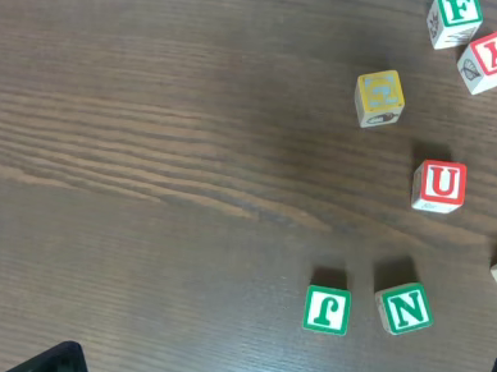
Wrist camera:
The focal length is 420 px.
If this photo were flipped left-to-right, would the block at x=455, y=14 be to the left or right of the yellow-faced cube at x=378, y=92? -> Left.
If the block at x=455, y=14 tows the green-edged cube at x=327, y=301 behind it, which way is the pair heading in the image, left or right? -> Right.
If y counts upward from the bottom of the image, does min(y of the yellow-faced cube at x=378, y=92, y of the green-edged cube at x=327, y=301) equal the y of the yellow-faced cube at x=378, y=92? -> No.
To tow the yellow-faced cube at x=378, y=92 toward the nearer side edge of the picture, do you pull it left? -> No.
